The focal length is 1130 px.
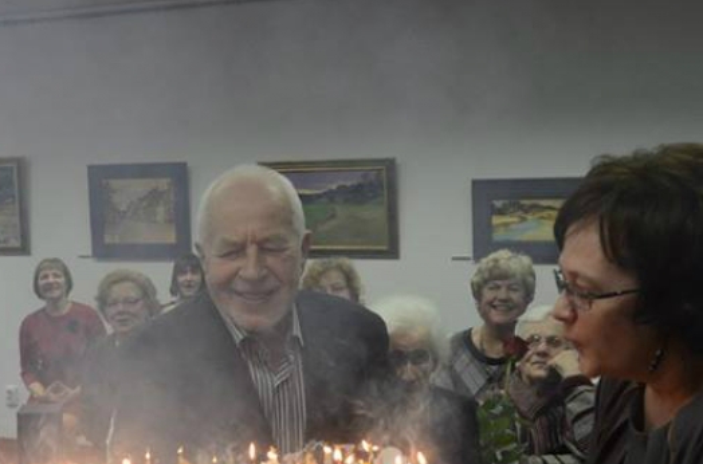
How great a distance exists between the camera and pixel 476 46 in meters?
6.75

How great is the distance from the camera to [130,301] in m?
4.87

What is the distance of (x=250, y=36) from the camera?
6.89m

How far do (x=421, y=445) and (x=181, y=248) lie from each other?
440 centimetres

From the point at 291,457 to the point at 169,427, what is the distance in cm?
34

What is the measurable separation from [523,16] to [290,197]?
469cm

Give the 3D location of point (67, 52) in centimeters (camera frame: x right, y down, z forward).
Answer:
(-183, -116, 722)

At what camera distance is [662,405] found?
1653 millimetres

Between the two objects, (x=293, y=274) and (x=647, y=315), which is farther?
(x=293, y=274)

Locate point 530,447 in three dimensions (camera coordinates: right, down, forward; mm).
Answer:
(524, 632, 3326)

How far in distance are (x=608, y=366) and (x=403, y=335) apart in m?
2.00

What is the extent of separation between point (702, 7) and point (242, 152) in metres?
2.76

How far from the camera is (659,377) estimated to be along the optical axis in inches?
64.1

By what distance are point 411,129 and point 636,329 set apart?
17.7ft

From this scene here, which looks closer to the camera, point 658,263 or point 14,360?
point 658,263

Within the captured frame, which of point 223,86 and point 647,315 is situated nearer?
point 647,315

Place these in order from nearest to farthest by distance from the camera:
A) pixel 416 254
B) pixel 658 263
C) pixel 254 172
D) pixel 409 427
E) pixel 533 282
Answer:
pixel 658 263 < pixel 254 172 < pixel 409 427 < pixel 533 282 < pixel 416 254

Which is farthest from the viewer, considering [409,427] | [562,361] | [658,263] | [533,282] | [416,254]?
[416,254]

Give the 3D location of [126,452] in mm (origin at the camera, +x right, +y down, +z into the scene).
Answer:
(-471, 462, 2312)

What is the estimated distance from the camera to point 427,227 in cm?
694

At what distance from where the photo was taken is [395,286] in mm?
6902

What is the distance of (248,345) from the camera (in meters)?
2.26

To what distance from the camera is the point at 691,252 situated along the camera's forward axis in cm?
155
